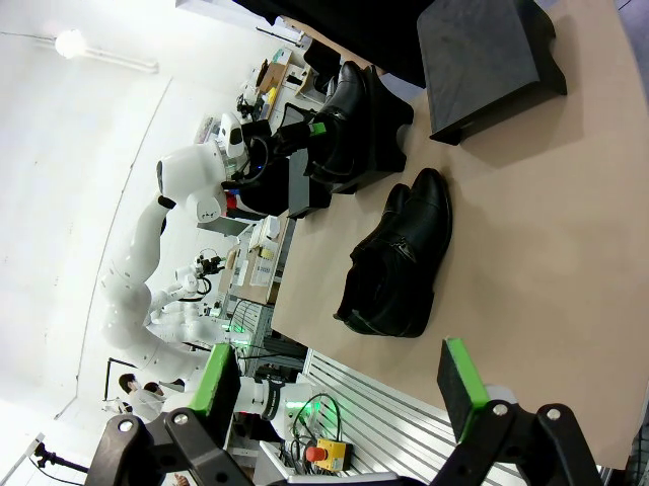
Q1. depth of the point at (284, 435)
Roughly is fine.
A1. Roughly 3ft.

Q2. Any idea how far the point at (286, 275) is from the point at (72, 125)? Roughly is fine.
A2. Roughly 16ft.

Q3. Camera-to-point at (371, 205) range? Roughly is fine.
A3. Roughly 3ft.

Q4. What's the distance between the point at (121, 84) and the point at (371, 205)? Roughly is fine.
A4. Roughly 18ft.

Q5. camera to the point at (291, 97) distance pls
Roughly is fine.
A5. Roughly 15ft.

